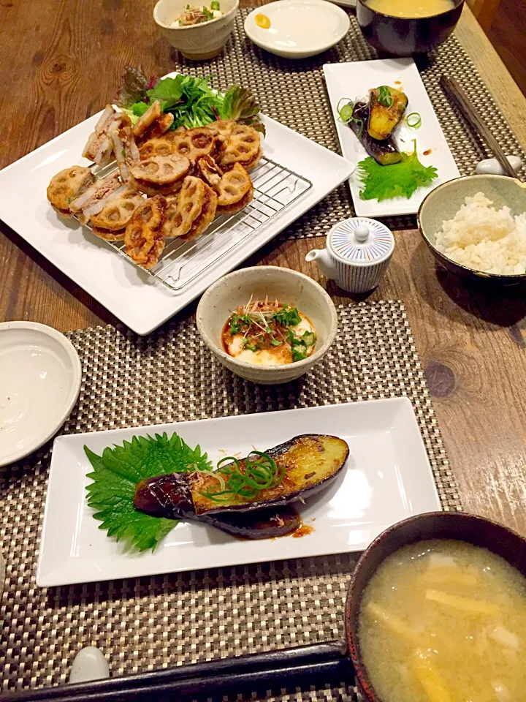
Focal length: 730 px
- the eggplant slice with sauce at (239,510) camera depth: 50.5 centimeters
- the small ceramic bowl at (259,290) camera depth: 63.1 centimeters
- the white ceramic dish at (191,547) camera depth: 52.1 centimeters
